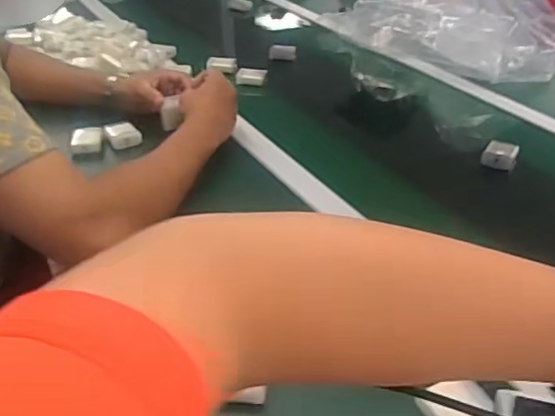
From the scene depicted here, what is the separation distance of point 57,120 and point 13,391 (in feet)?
3.093

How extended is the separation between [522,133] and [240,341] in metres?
0.916

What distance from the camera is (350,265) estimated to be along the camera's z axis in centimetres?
22.5

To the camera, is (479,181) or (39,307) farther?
(479,181)

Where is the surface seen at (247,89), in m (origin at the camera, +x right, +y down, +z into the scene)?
(-0.055, -0.218, 1.094)

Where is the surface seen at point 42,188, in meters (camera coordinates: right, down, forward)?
(-0.221, -0.019, 0.575)

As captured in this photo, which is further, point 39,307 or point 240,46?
point 240,46

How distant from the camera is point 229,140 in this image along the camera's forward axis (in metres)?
0.856

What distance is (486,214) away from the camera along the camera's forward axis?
82.5 centimetres

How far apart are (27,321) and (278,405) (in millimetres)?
326

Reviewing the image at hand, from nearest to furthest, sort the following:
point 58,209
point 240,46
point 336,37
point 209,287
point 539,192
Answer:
1. point 209,287
2. point 58,209
3. point 539,192
4. point 336,37
5. point 240,46

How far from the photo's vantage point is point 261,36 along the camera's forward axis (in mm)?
1967

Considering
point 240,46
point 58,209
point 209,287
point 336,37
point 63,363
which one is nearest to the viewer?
point 63,363

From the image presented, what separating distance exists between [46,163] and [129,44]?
2.036 ft

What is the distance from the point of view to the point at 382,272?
0.224 m

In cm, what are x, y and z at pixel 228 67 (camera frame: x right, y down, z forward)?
(-9.2, -26.5, 112.5)

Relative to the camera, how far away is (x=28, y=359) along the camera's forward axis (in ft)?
0.572

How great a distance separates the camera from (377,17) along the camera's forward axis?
1.272m

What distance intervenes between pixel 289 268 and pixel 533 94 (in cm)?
109.8

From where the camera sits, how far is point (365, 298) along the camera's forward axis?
0.728ft

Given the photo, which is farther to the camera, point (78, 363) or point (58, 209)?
point (58, 209)

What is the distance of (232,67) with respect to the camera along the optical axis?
1.122 metres

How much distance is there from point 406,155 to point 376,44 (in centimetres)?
80.8
